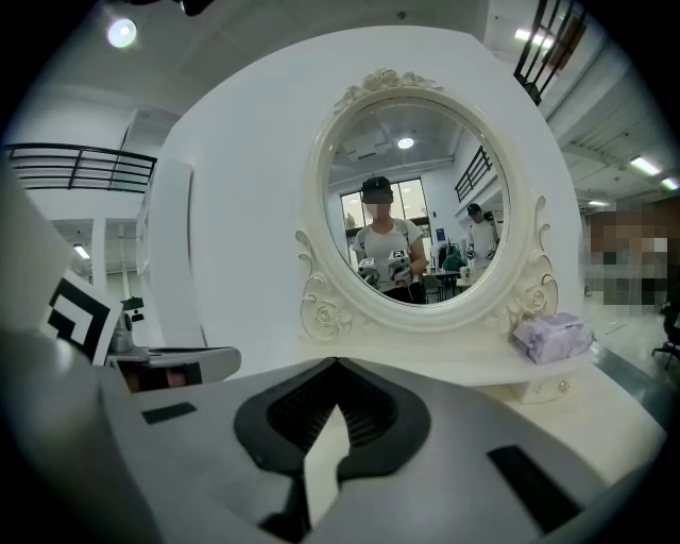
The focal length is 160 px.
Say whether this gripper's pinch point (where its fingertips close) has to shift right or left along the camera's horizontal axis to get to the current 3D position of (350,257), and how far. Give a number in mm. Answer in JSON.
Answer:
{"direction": "right", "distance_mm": 31}

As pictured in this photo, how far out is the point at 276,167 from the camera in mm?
450

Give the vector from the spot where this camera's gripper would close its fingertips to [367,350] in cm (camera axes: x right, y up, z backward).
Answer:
(7.4, -12.4, -26.9)

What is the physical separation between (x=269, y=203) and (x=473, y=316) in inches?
25.12

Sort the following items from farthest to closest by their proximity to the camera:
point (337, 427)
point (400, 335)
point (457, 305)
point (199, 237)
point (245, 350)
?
1. point (199, 237)
2. point (245, 350)
3. point (400, 335)
4. point (457, 305)
5. point (337, 427)

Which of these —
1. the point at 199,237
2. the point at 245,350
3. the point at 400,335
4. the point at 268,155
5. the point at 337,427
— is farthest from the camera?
the point at 199,237

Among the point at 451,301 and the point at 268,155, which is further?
the point at 268,155

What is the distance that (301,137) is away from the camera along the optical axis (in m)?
0.402

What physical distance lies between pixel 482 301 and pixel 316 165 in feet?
1.636

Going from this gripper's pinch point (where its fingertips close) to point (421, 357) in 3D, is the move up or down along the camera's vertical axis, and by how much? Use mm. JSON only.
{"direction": "down", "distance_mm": 117}

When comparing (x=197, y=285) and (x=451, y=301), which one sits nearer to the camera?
(x=451, y=301)

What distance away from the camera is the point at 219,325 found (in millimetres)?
691

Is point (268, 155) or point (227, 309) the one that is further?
point (227, 309)

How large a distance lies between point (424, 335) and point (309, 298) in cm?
29.6

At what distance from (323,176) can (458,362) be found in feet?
1.729

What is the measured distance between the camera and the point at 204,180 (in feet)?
2.125

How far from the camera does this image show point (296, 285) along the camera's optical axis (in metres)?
0.476

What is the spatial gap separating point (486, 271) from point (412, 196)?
0.839 ft

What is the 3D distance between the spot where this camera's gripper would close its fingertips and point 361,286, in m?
0.263

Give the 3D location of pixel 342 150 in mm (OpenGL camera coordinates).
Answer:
(7, 342, -361)

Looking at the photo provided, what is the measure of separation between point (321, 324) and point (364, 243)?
0.234m

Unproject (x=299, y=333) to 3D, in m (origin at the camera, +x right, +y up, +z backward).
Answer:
(-0.120, -0.160, -0.450)

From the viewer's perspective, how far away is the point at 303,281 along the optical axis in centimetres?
43.0

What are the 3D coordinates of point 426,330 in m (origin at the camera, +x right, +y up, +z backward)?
(0.186, -0.113, -0.313)

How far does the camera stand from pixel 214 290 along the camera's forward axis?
2.207ft

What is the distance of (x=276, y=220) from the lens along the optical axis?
1.558 ft

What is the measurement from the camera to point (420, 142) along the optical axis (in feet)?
0.996
